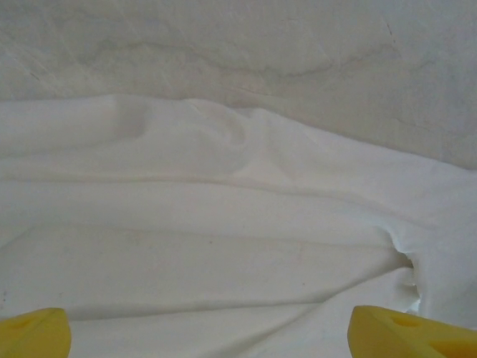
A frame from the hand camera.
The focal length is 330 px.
Operator: Figure out the distance from the fingertips to the white fabric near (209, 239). Use inches.
Robot: 4.9
